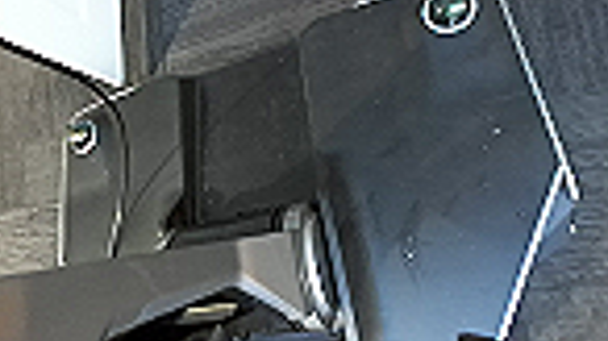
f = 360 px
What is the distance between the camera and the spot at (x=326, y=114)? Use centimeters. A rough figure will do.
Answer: 44 cm.
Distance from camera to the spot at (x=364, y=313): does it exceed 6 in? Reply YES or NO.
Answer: YES.
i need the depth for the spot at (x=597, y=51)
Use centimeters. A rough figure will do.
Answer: 53 cm.
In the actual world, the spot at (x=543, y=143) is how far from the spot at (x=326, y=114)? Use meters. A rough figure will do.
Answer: 0.22 m.
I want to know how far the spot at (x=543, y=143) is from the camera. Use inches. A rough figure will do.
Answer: 14 in.
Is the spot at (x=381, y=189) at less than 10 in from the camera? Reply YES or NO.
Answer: NO.
